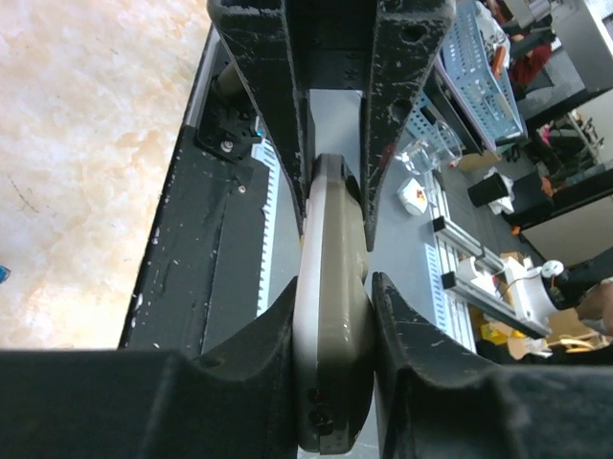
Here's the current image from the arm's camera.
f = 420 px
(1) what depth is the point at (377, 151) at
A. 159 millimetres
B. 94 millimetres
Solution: A
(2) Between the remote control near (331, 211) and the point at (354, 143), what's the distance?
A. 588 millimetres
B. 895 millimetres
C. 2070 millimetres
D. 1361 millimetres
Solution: A
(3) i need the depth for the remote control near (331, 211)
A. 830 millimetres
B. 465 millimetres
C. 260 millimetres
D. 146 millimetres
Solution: D
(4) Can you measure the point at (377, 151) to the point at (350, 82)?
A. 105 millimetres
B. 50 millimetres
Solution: B
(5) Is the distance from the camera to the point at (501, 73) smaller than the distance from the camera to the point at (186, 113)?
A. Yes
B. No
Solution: B
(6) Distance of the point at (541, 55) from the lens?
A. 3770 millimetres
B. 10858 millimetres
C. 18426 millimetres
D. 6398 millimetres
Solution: A
